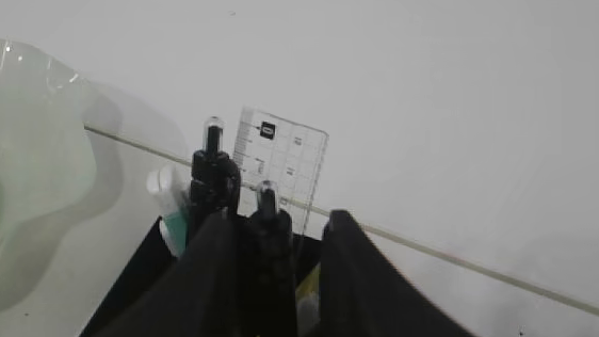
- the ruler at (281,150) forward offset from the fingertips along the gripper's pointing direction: 4.0 centimeters
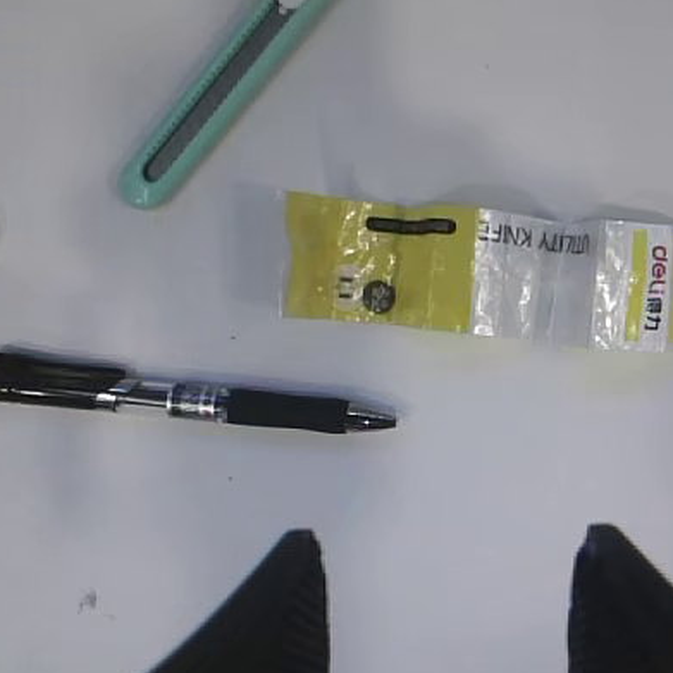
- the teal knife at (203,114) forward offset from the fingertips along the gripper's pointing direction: 17.6 centimeters
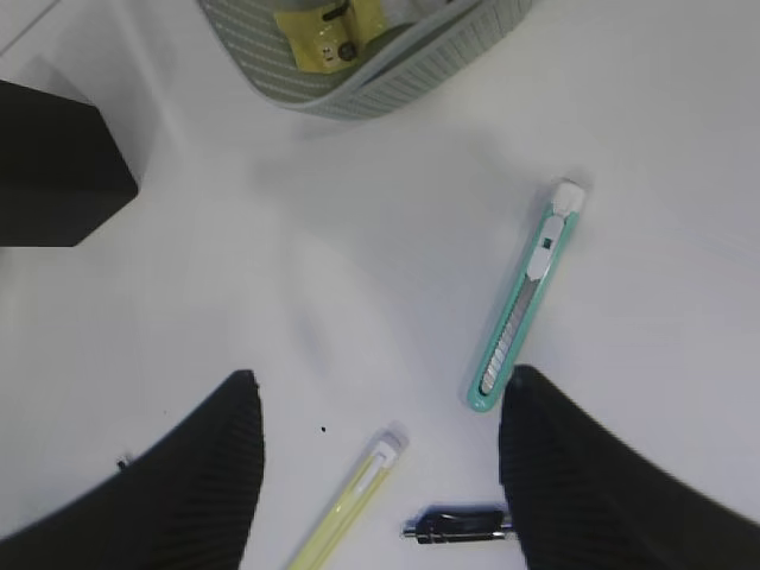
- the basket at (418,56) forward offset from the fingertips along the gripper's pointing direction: 16.2 centimeters
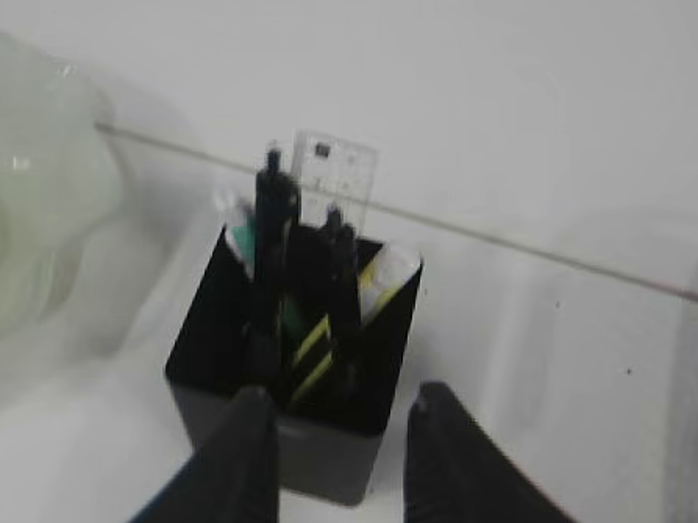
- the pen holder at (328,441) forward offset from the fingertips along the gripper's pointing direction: 10.5 centimeters
